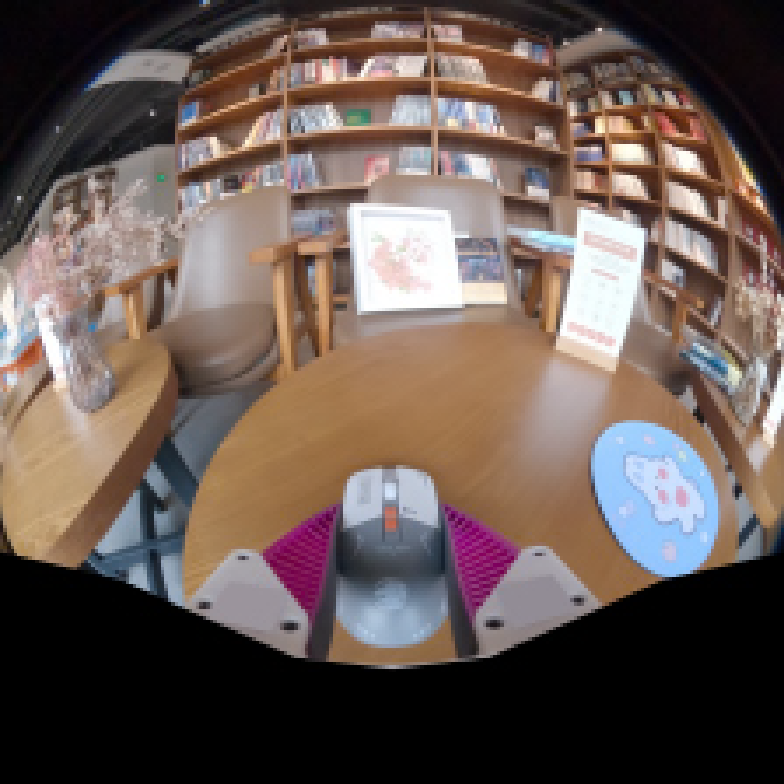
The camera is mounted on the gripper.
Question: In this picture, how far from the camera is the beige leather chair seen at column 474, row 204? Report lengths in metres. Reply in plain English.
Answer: The camera is 0.824 m from the beige leather chair seen at column 474, row 204.

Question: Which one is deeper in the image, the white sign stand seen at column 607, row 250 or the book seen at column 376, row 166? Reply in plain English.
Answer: The book is farther.

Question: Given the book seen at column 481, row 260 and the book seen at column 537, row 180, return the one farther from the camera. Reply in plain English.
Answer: The book seen at column 537, row 180 is farther.

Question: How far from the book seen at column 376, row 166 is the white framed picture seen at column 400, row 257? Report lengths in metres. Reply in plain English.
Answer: The distance is about 1.341 m.

